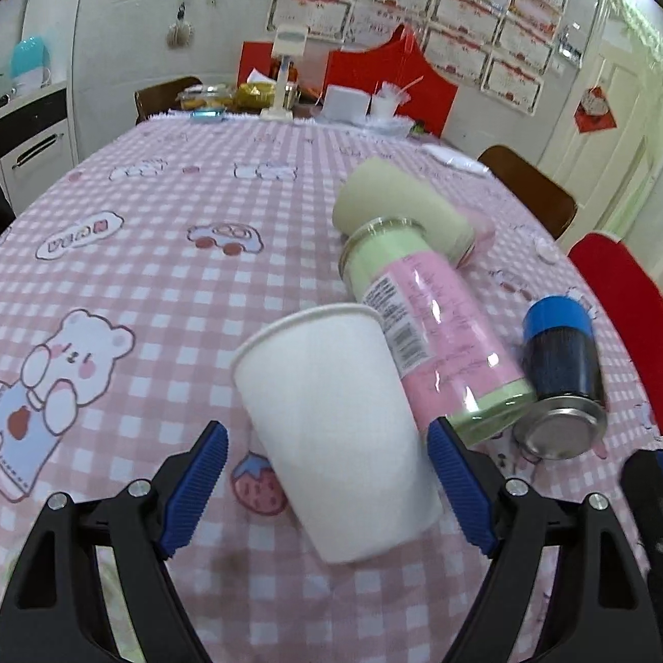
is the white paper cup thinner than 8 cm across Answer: Yep
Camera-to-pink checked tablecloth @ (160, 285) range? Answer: Close to 19.6 cm.
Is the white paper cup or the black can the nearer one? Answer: Closer: the white paper cup
